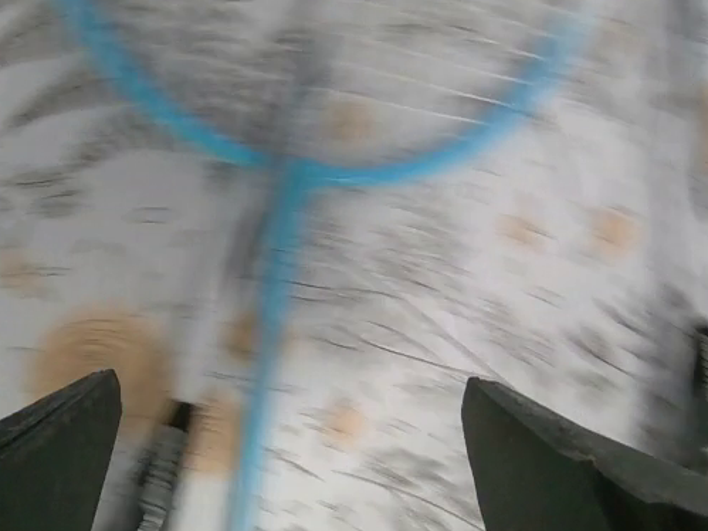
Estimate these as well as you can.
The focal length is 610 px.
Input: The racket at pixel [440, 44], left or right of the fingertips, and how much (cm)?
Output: About 5.2cm right.
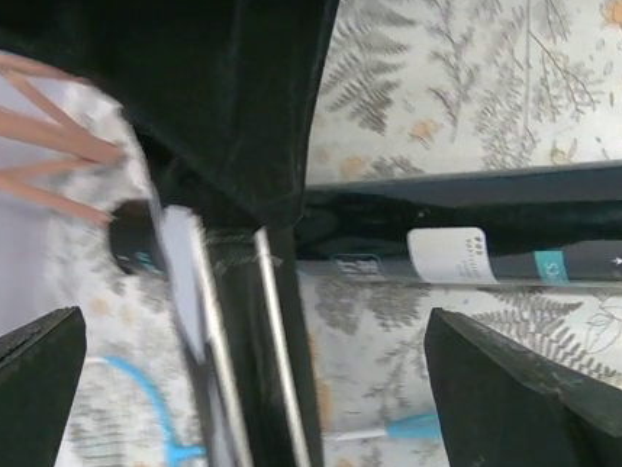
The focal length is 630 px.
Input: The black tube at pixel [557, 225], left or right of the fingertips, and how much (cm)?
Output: About 15.1cm right.
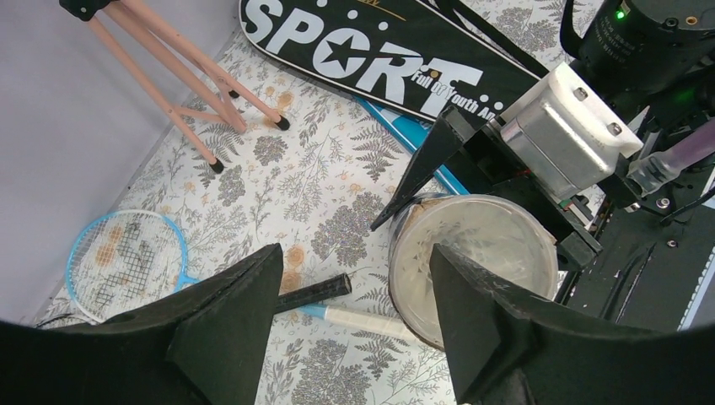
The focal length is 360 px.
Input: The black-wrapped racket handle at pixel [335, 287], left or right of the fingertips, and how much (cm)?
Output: About 3.0cm left.
